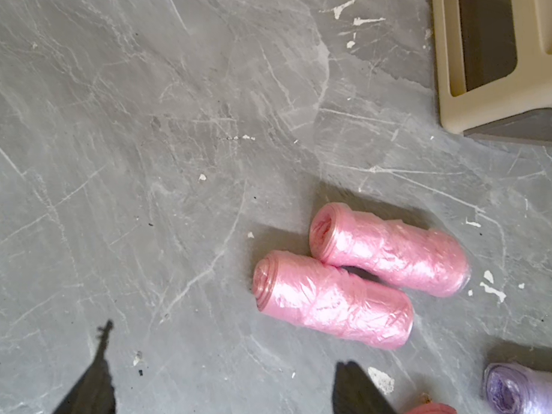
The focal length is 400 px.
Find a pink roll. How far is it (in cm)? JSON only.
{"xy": [308, 293], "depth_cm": 24.5}
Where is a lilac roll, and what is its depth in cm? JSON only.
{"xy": [540, 401], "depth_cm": 26.5}
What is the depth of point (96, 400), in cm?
8.3
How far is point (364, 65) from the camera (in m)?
0.320
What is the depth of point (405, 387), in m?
0.281
